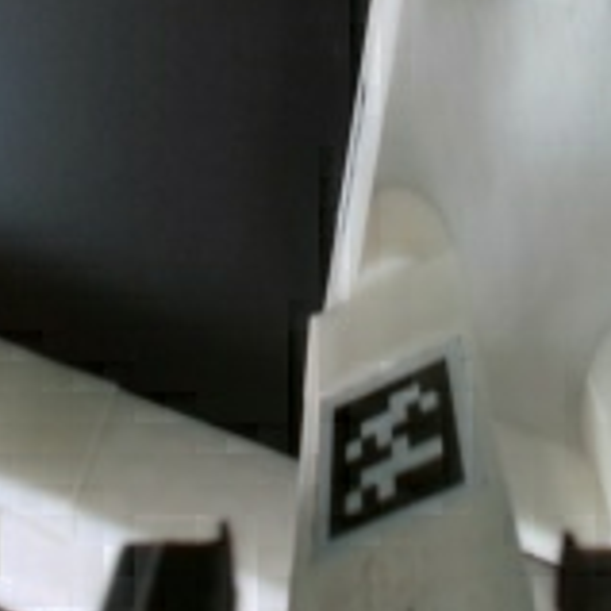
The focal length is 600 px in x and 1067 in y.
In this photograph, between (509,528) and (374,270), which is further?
(374,270)

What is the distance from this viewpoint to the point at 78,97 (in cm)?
14.9

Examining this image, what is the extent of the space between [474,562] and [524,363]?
0.089m

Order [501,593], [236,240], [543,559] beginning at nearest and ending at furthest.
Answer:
[501,593], [543,559], [236,240]

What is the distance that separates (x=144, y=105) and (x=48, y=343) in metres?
0.047

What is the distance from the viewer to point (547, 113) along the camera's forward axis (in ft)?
0.457

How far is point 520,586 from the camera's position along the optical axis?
7.1cm

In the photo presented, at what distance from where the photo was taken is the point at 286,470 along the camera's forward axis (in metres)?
0.162

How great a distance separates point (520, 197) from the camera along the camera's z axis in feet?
0.475

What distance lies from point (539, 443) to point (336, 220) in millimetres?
65

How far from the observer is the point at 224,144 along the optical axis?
149mm

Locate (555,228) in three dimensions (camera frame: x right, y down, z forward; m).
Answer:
(0.062, -0.011, 0.146)

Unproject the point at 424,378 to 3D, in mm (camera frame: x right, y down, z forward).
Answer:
(19, 7, 98)

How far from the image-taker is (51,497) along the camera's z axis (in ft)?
0.466

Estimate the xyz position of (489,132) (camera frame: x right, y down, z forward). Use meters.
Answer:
(0.044, -0.023, 0.142)

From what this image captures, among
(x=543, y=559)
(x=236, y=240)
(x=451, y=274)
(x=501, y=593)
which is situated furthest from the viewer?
(x=236, y=240)

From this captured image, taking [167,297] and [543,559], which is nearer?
[543,559]

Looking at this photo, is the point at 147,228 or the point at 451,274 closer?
the point at 451,274

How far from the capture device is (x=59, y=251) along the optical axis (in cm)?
15.9

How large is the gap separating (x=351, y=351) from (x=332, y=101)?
0.153 feet

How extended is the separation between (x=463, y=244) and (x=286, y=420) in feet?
0.179

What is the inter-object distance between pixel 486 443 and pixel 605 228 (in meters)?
0.080

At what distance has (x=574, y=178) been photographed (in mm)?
143
